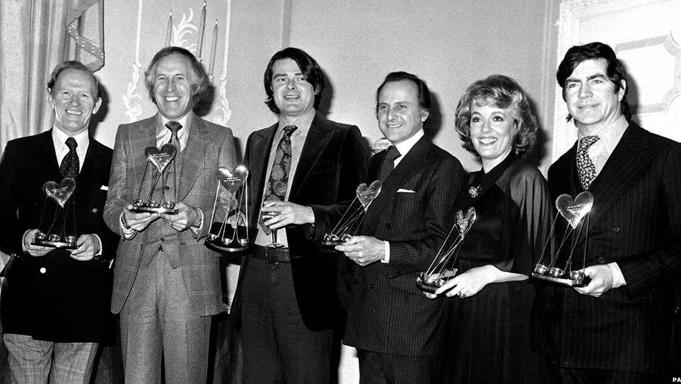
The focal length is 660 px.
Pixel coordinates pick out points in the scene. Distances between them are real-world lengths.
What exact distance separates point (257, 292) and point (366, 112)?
2.05 metres

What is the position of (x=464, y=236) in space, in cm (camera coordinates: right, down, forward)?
(44, 15, 231)

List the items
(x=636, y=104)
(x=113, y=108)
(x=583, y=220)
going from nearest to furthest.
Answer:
(x=583, y=220), (x=636, y=104), (x=113, y=108)

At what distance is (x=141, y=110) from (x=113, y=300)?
159 centimetres

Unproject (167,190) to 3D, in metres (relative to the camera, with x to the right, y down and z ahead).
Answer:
(-0.72, 0.00, 2.75)

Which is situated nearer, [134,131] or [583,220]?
[583,220]

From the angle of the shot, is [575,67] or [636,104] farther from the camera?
[636,104]

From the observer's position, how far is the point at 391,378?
246 centimetres

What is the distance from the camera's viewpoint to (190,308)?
8.75 feet

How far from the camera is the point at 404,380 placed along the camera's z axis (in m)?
2.42

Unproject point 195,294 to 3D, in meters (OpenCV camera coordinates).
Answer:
(-0.59, 0.41, 2.67)

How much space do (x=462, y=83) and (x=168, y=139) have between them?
189 centimetres

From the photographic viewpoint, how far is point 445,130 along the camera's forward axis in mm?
4044

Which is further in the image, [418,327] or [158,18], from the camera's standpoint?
[158,18]

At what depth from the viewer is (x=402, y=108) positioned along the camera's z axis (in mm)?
2666

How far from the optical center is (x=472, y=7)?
3.92 meters

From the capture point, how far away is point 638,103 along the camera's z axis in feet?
10.7

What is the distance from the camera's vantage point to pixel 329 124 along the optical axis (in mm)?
2920

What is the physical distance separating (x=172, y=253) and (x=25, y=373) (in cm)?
89

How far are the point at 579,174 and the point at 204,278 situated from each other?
150 centimetres

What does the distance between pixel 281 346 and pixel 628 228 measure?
1.41 m

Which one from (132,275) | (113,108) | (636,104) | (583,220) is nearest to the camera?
(583,220)

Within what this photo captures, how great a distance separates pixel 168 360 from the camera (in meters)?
2.68
